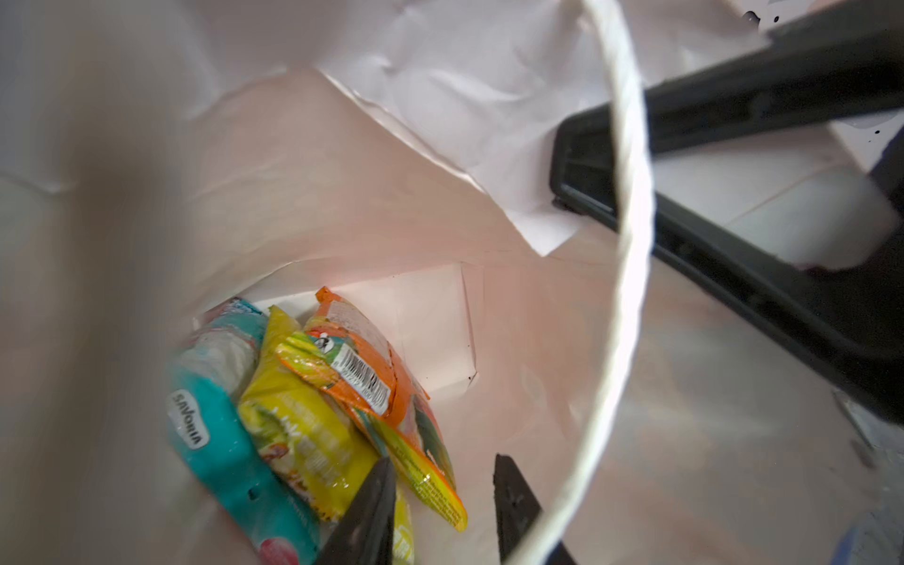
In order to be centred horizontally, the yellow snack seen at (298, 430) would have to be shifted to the right.
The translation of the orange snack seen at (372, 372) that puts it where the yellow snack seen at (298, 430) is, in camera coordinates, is 1.0 inches left, 0.7 inches down and 1.2 inches back.
